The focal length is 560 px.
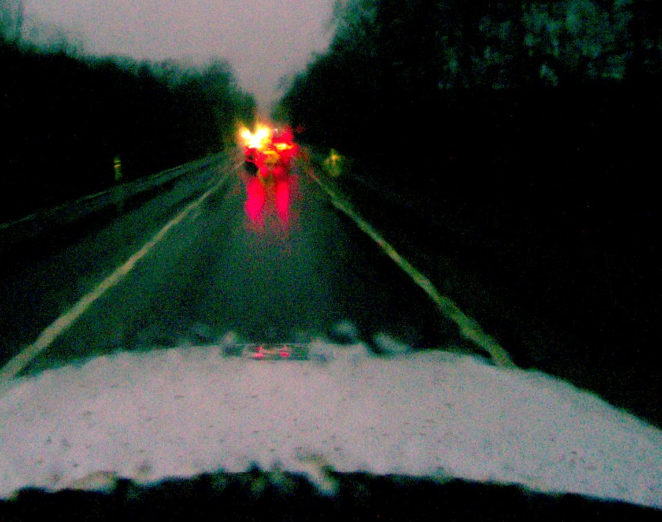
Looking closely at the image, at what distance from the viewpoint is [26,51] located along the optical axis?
25.8m

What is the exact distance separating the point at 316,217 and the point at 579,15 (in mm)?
12715

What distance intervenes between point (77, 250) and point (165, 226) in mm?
1669

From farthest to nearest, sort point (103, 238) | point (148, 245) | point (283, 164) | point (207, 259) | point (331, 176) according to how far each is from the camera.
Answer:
point (283, 164)
point (331, 176)
point (103, 238)
point (148, 245)
point (207, 259)

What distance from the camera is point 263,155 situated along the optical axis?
2228 cm

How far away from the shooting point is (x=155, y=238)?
8.41m

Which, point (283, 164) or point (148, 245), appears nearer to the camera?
point (148, 245)

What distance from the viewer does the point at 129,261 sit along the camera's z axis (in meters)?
6.81

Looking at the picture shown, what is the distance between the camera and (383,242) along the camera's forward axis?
8.11 m

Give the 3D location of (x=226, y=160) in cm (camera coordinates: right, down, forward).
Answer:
(-427, -390, 2222)

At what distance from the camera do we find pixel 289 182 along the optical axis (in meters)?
22.7

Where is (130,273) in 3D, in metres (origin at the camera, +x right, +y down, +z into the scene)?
(-2.36, 0.17, 6.55)

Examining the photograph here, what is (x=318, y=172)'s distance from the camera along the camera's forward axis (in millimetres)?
21012

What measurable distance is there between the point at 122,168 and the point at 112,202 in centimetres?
134

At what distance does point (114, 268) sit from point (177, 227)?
3.57 metres

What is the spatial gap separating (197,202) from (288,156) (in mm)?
10139

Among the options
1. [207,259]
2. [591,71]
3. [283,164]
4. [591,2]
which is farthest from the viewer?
[283,164]

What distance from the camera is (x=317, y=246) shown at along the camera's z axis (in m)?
7.77

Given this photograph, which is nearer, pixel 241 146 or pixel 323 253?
pixel 323 253

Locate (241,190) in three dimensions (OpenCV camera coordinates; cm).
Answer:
(-366, -273, 2249)

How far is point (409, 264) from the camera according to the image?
6.84 m

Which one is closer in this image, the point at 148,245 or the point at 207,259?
the point at 207,259

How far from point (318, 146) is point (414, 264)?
14.5 meters
